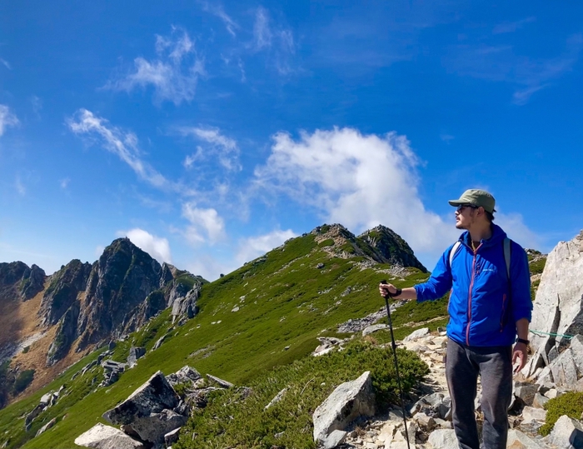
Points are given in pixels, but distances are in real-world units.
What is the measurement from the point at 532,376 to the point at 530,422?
2.70 metres

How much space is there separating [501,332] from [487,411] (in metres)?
1.41

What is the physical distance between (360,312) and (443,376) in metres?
46.4

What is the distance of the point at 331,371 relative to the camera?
14.5 meters

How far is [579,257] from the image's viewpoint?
12008 millimetres

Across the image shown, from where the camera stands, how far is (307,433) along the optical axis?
412 inches

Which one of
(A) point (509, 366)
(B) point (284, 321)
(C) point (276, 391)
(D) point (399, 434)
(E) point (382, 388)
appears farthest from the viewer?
(B) point (284, 321)

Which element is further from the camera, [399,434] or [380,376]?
[380,376]

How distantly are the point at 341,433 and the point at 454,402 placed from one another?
3.96 meters

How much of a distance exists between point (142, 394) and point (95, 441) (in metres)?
2.21

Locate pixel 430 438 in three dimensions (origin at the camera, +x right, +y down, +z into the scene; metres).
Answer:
(3.44, 5.31, 8.78)

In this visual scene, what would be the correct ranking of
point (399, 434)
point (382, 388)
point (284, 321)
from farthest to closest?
point (284, 321) > point (382, 388) > point (399, 434)

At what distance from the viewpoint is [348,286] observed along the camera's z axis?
7700cm

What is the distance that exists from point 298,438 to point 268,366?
36.4 metres

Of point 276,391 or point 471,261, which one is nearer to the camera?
point 471,261

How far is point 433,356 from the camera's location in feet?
51.5

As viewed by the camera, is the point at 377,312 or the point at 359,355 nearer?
the point at 359,355

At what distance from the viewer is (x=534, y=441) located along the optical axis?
774cm

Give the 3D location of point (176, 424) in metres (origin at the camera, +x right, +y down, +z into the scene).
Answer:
(-4.96, 8.60, 15.22)

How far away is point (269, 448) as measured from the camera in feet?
35.0

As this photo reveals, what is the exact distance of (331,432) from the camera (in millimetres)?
9750

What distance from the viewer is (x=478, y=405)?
9734 millimetres

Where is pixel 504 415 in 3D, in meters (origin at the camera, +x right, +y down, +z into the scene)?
(3.62, 3.25, 6.02)
